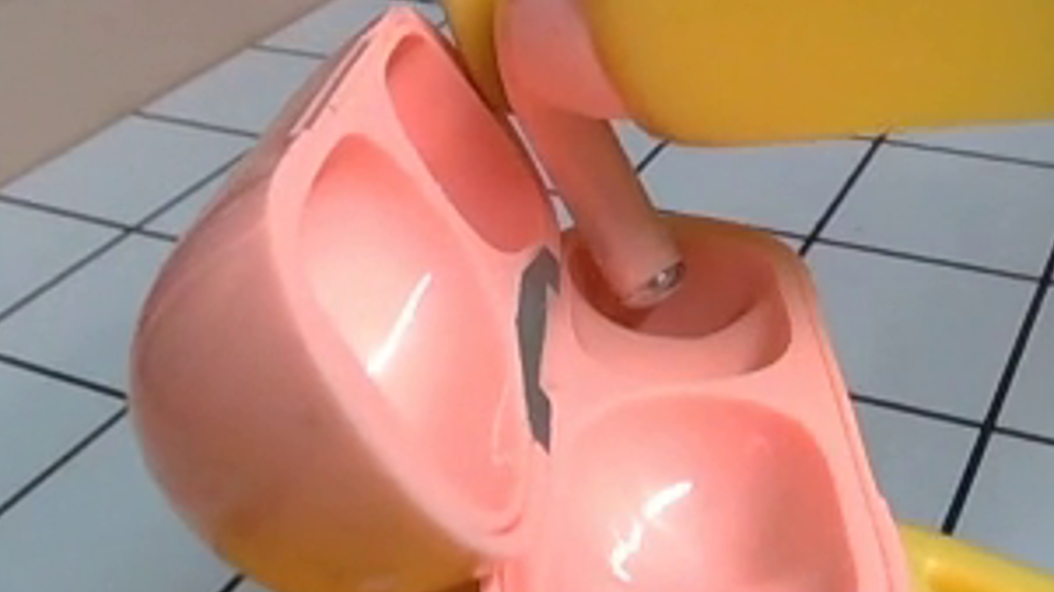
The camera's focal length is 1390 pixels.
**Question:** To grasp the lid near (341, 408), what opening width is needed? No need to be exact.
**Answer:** 22 millimetres.

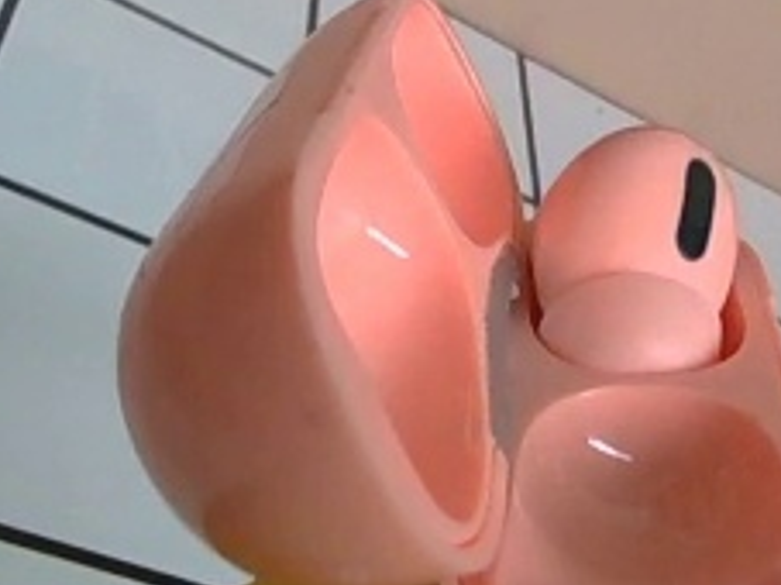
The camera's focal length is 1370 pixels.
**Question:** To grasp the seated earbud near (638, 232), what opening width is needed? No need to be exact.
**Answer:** 15 millimetres.

